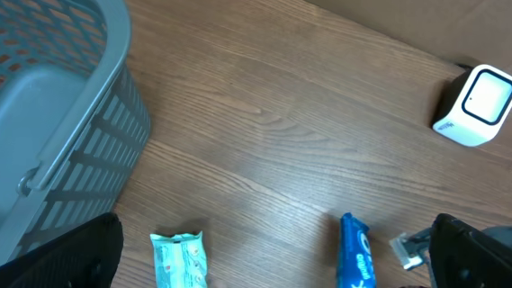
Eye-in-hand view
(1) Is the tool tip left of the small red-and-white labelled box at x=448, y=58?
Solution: I can't find the small red-and-white labelled box in this picture.
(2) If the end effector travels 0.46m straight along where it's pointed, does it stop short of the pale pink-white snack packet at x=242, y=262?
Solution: This image doesn't seem to have a pale pink-white snack packet in it.
